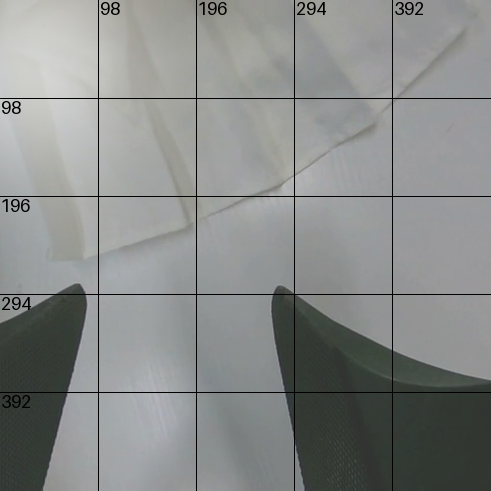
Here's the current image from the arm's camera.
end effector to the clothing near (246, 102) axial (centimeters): 17
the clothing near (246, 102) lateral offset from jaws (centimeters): right 4
